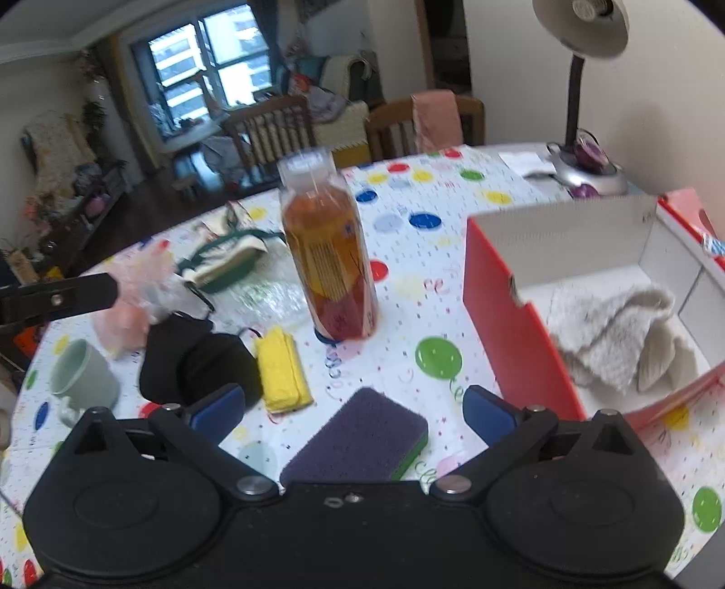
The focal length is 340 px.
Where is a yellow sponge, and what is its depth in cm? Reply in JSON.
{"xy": [281, 371], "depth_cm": 29.5}
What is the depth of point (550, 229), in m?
0.292
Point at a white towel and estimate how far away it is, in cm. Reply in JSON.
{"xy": [607, 335], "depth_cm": 21.7}
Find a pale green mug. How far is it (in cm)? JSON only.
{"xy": [81, 371], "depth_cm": 27.0}
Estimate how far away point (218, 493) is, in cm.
5.6
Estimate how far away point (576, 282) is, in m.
0.330
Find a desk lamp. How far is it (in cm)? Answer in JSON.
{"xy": [574, 94], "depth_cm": 42.0}
